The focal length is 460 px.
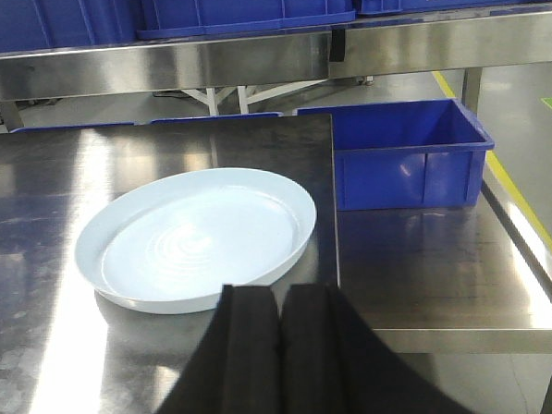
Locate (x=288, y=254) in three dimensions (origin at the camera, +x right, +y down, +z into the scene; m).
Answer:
(0.009, 0.035, 0.341)

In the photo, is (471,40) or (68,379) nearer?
(68,379)

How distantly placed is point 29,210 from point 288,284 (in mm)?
298

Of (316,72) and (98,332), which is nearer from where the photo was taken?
(98,332)

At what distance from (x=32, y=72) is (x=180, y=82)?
8.23 inches

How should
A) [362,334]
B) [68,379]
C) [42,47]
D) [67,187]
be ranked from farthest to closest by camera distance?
[42,47]
[67,187]
[68,379]
[362,334]

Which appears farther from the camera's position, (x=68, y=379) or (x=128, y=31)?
(x=128, y=31)

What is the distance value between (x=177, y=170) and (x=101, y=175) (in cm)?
8.6

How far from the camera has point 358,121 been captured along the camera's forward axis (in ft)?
3.78

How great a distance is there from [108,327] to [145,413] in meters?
0.08

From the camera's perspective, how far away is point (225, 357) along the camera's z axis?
0.09 m

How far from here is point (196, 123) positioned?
63.0 centimetres

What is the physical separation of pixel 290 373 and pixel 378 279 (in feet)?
2.76

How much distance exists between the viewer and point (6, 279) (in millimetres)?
362

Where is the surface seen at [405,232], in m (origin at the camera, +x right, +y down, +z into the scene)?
(0.268, 0.052, 0.949)

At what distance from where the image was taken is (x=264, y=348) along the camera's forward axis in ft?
0.29

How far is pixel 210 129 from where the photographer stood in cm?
60.7

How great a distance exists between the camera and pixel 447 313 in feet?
2.60

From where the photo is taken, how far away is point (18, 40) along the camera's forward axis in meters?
0.66

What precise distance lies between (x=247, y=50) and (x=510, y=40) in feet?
1.02

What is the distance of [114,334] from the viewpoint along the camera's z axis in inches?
11.69

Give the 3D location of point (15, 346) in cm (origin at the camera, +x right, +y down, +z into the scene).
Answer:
(-16.7, 8.9, 29.9)

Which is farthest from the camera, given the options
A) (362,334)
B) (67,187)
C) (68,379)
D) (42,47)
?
(42,47)
